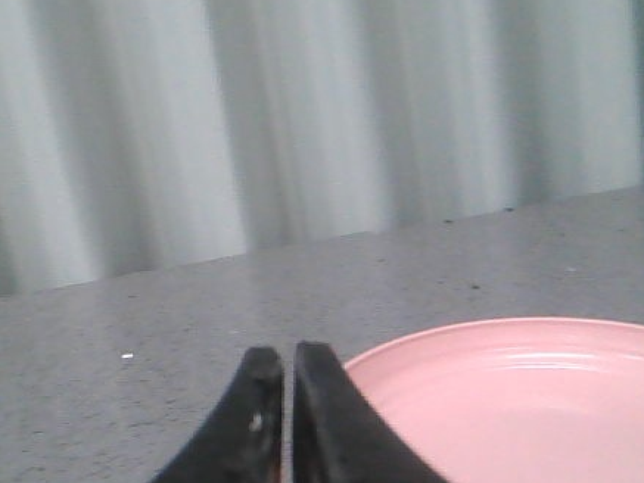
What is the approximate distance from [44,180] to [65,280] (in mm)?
99

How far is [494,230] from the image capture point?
708 millimetres

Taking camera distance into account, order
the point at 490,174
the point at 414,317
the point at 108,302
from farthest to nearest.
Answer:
the point at 490,174, the point at 108,302, the point at 414,317

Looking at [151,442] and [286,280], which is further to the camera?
[286,280]

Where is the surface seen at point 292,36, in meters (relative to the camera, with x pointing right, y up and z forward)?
(-0.027, 0.190, 0.667)

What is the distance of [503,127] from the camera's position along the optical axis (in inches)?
28.54

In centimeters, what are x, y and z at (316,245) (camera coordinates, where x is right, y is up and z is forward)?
(-0.6, -0.4, 72.3)

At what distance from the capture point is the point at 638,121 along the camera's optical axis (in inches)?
29.24

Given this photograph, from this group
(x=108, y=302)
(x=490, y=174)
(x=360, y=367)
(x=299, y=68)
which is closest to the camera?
(x=360, y=367)

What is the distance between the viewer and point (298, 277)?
0.62 metres

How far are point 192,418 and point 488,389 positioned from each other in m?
0.16

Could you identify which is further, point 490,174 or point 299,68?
point 490,174

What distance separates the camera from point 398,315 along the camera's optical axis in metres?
0.52

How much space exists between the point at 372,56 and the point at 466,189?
16.5 cm

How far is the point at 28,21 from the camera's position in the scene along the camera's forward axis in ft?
2.06

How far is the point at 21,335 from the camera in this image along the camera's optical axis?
0.56 m

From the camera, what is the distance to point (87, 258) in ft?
2.28

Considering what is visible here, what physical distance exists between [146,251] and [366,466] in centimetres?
65.2

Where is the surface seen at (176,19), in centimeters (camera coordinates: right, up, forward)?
(-13.2, 20.0, 64.7)

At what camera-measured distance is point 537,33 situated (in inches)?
27.61

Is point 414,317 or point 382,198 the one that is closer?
point 414,317

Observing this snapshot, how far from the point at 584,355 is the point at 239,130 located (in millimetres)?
400

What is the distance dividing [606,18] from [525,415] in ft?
1.60
